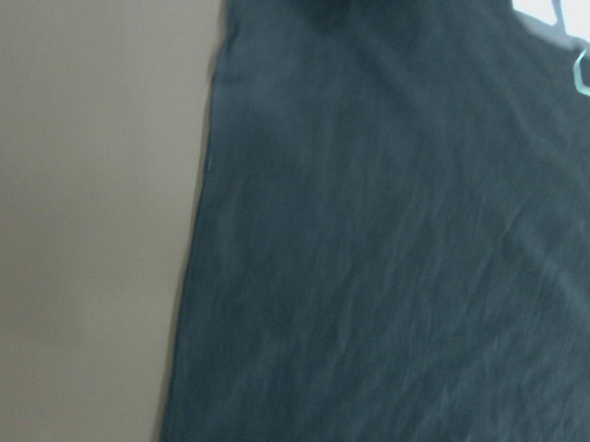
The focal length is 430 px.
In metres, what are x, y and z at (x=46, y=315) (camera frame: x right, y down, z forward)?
(-0.117, 0.043, 0.201)

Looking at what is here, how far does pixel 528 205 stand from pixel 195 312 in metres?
0.231

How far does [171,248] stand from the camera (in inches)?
8.71

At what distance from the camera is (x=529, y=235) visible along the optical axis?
29.4 cm

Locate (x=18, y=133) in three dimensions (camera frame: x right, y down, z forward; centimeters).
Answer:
(-13.0, -4.2, 20.1)

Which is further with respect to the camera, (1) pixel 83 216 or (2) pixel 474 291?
(2) pixel 474 291

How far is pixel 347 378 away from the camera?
0.809 ft

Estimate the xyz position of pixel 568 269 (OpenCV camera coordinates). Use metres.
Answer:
(0.194, 0.033, 0.304)

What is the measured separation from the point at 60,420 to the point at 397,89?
0.255m

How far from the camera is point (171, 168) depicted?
8.76 inches

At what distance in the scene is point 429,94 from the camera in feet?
0.889

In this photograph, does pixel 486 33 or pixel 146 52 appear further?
pixel 486 33

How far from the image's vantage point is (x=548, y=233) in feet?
0.982

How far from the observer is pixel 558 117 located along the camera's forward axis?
1.005ft

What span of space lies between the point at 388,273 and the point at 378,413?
3.26 inches

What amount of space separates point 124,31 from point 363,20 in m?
0.136

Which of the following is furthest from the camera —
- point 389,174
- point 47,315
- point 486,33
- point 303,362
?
point 486,33

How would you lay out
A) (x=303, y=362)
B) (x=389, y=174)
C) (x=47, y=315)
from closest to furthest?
1. (x=47, y=315)
2. (x=303, y=362)
3. (x=389, y=174)

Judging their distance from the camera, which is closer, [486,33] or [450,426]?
[450,426]

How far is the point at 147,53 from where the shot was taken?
22.1 centimetres

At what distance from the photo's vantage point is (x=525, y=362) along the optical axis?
0.945 feet

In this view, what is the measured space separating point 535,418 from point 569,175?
171mm
